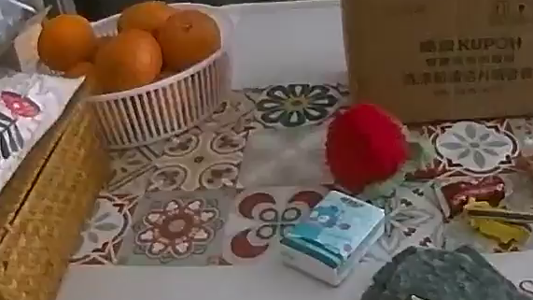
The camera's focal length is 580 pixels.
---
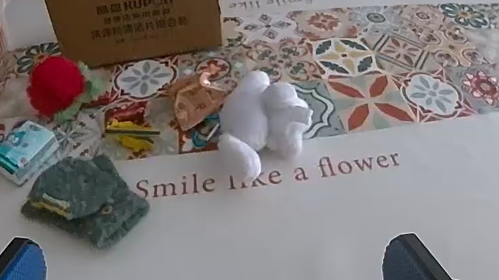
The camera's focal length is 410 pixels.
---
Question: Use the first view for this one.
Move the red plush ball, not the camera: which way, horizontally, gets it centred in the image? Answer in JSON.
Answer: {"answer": "left"}

